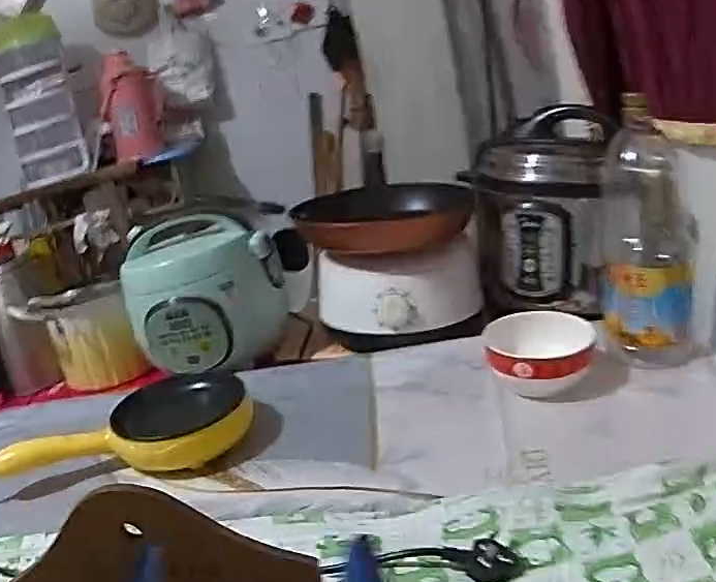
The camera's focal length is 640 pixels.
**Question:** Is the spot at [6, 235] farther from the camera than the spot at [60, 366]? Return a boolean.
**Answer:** True

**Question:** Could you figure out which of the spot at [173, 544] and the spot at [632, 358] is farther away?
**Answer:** spot at [632, 358]

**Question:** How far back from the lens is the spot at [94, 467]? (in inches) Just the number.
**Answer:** 24.1

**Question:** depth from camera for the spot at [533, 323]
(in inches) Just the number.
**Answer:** 27.0

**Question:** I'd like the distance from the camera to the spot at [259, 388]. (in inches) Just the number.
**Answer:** 29.4

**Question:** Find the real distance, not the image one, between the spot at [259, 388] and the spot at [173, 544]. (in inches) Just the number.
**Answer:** 20.7

